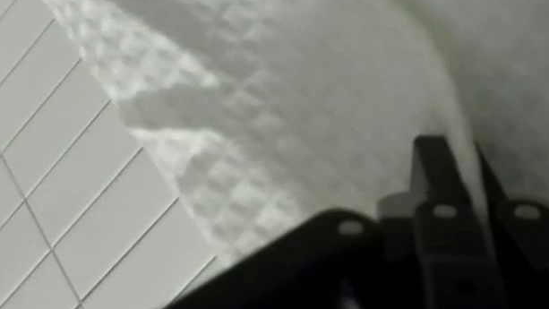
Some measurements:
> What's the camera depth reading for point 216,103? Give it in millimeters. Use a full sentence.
Point 216,103 lies at roughly 196mm from the camera.
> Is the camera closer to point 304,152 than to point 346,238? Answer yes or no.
No
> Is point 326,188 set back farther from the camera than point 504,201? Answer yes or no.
Yes
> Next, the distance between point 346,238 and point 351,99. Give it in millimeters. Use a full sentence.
The vector from point 346,238 to point 351,99 has a length of 81mm.
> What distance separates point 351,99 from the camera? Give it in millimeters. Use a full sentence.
Looking through the camera, point 351,99 is about 189mm away.
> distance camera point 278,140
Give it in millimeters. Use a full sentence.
By my estimate, point 278,140 is 189mm from the camera.
